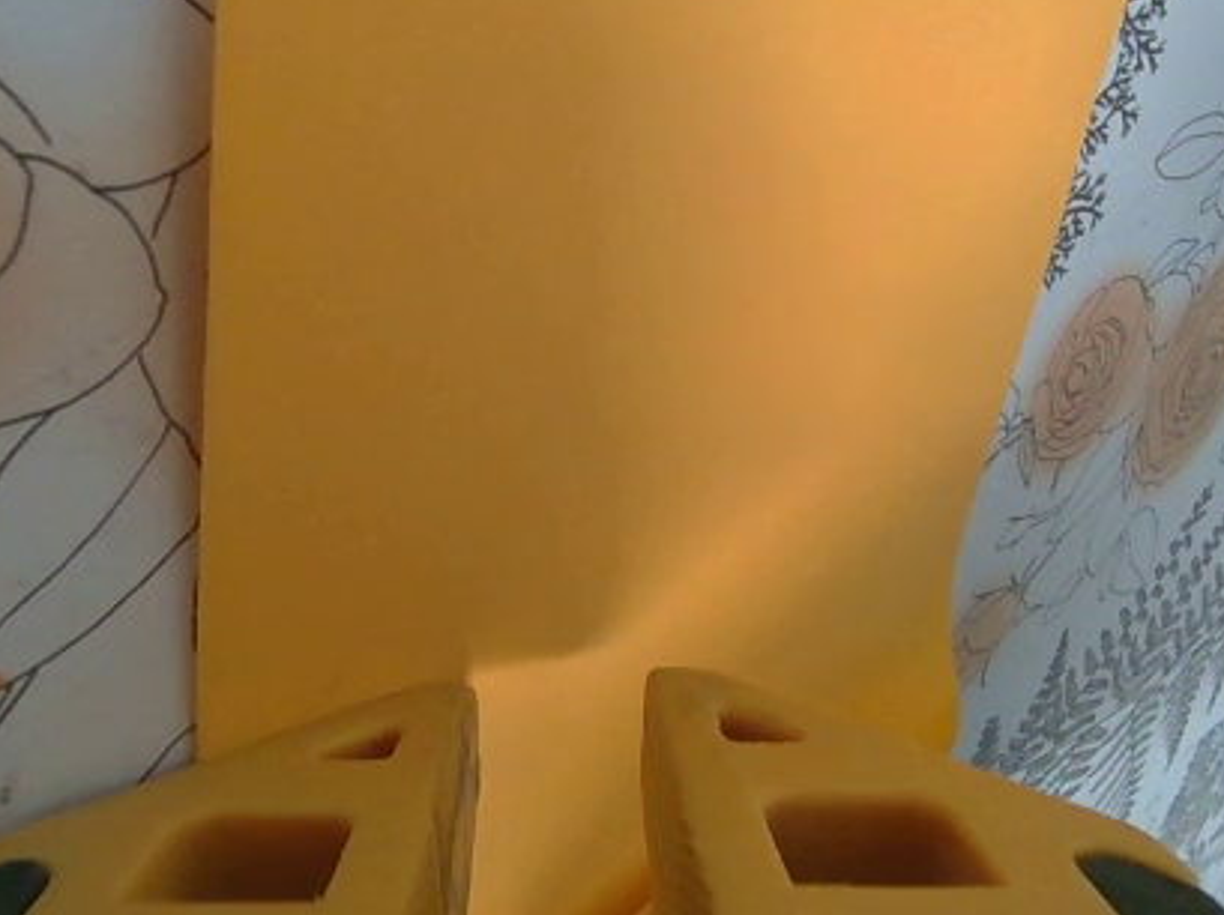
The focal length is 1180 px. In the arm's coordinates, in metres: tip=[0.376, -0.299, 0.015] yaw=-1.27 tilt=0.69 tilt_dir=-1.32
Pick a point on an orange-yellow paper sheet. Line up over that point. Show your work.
Orange-yellow paper sheet: pixel (659, 70)
Spot straight below the gripper: (522, 700)
Offset right in the image ≈ 0.013 m
Offset up in the image ≈ 0.051 m
Image right, in the arm's axes = (cos(yaw), sin(yaw)) = (cos(-1.27), sin(-1.27)) = (0.296, -0.955)
Image up, in the arm's axes = (-sin(yaw), cos(yaw)) = (0.955, 0.296)
Move = offset right * image right + offset up * image up = 0.013 * (0.296, -0.955) + 0.051 * (0.955, 0.296) = (0.053, 0.003) m
New position = tip + move = (0.376, -0.299) + (0.053, 0.003) = (0.429, -0.296) m
Distance to move = sqrt(0.053^2 + 0.003^2) = 0.053 m
Lined up before the move (within 0.02 m)? 0.053 >= 0.02, so no
